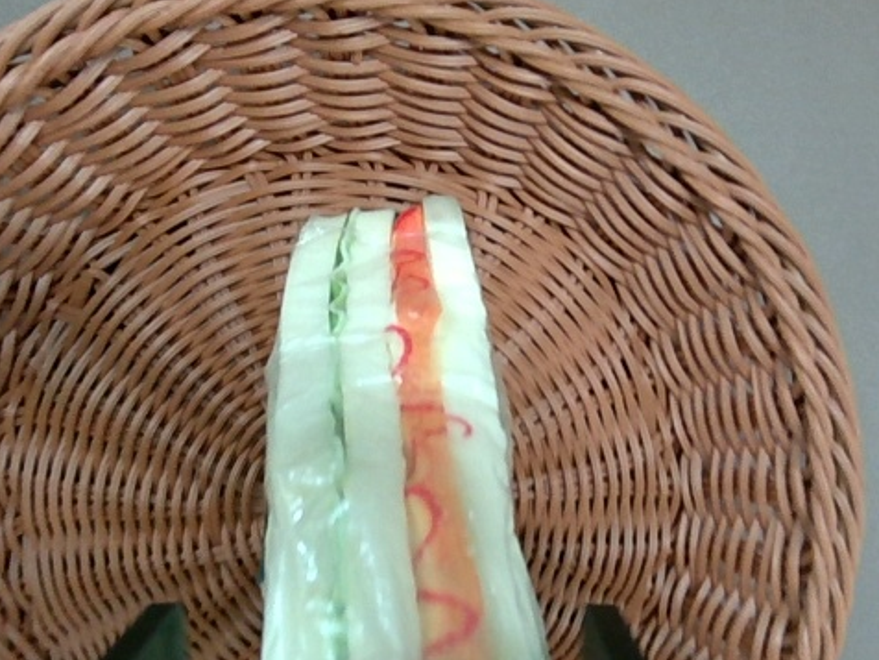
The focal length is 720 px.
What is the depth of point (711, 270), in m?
0.20
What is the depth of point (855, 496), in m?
0.19
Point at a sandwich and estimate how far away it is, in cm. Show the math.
Location: (394, 529)
Edge pixels: (269, 524), (512, 504)
Size in the image = sqrt((512 - 269)^2 + (524 - 504)^2) = 244 px
Physical size: about 4.7 cm
Depth = focal length * physical size / size in the image = 720 * 4.7 / 244 = 13.9 cm
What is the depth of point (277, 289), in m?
0.22
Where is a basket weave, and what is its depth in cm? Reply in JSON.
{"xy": [69, 363], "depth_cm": 22.4}
